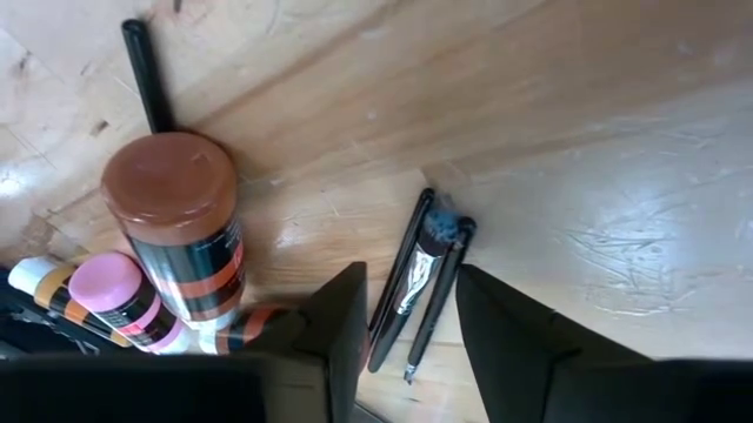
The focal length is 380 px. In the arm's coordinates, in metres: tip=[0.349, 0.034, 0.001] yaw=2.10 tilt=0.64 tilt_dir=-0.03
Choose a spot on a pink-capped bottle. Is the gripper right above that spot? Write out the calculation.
Pink-capped bottle: pixel (112, 293)
Where the gripper would land: (418, 265)
Gap right in the image ≈ -0.166 m
Gap up in the image ≈ -0.099 m
Image right, in the arm's axes = (cos(yaw), sin(yaw)) = (cos(2.10), sin(2.10)) = (-0.505, 0.863)
Image up, in the arm's axes = (-sin(yaw), cos(yaw)) = (-0.863, -0.505)
Move = gap right * image right + gap up * image up = -0.166 * (-0.505, 0.863) + (-0.099) * (-0.863, -0.505) = (0.169, -0.093) m
New position = tip + move = (0.349, 0.034) + (0.169, -0.093) = (0.518, -0.059) m
Distance to move = sqrt(0.169^2 + (-0.093)^2) = 0.193 m
Lined up (within 0.02 m)? 0.193 >= 0.02, so no
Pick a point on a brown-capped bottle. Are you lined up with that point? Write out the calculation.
Brown-capped bottle: pixel (177, 223)
Where the gripper would land: (418, 265)
Gap right in the image ≈ -0.061 m
Gap up in the image ≈ 0.017 m
Image right, in the arm's axes = (cos(yaw), sin(yaw)) = (cos(2.10), sin(2.10)) = (-0.505, 0.863)
Image up, in the arm's axes = (-sin(yaw), cos(yaw)) = (-0.863, -0.505)
Move = gap right * image right + gap up * image up = -0.061 * (-0.505, 0.863) + 0.017 * (-0.863, -0.505) = (0.016, -0.061) m
New position = tip + move = (0.349, 0.034) + (0.016, -0.061) = (0.365, -0.027) m
Distance to move = sqrt(0.016^2 + (-0.061)^2) = 0.063 m
Lined up (within 0.02 m)? 0.063 >= 0.02, so no
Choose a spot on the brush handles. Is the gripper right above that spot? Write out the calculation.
Brush handles: pixel (400, 299)
Where the gripper would land: (418, 265)
Gap right in the image ≈ -0.004 m
Gap up in the image ≈ -0.023 m
Image right, in the arm's axes = (cos(yaw), sin(yaw)) = (cos(2.10), sin(2.10)) = (-0.505, 0.863)
Image up, in the arm's axes = (-sin(yaw), cos(yaw)) = (-0.863, -0.505)
Move = gap right * image right + gap up * image up = -0.004 * (-0.505, 0.863) + (-0.023) * (-0.863, -0.505) = (0.022, 0.008) m
New position = tip + move = (0.349, 0.034) + (0.022, 0.008) = (0.371, 0.042) m
Distance to move = sqrt(0.022^2 + 0.008^2) = 0.023 m
Lined up (within 0.02 m)? 0.023 >= 0.02, so no
